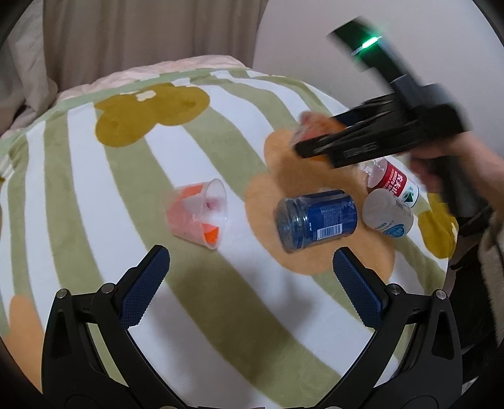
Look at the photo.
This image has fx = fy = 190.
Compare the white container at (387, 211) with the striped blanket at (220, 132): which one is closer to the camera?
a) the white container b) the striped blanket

a) the white container

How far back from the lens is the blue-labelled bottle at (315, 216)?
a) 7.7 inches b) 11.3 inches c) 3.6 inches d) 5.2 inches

a) 7.7 inches

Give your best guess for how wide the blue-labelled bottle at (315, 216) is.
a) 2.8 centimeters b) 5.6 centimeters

b) 5.6 centimeters

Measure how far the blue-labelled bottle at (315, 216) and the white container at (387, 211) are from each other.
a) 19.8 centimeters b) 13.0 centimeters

b) 13.0 centimeters

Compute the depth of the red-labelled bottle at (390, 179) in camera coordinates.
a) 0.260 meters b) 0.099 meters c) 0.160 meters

a) 0.260 meters

